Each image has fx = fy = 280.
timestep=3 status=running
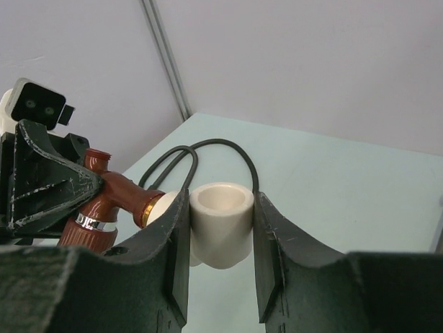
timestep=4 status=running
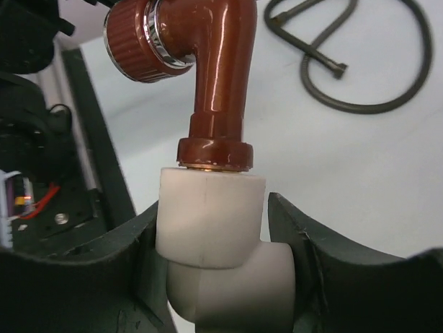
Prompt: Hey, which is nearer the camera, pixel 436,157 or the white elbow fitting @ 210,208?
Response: The white elbow fitting @ 210,208

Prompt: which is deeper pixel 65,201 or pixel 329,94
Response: Pixel 329,94

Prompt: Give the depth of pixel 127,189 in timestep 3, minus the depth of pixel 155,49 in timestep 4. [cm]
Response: 7.9 centimetres

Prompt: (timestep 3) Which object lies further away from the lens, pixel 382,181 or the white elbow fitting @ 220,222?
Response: Pixel 382,181

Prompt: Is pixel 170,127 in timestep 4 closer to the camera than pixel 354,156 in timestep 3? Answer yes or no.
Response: Yes

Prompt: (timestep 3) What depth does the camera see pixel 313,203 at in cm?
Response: Approximately 55.3 centimetres

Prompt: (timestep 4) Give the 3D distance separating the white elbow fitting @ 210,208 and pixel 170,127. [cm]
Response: Approximately 35.6 centimetres

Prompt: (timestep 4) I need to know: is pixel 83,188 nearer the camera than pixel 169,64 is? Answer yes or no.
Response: No

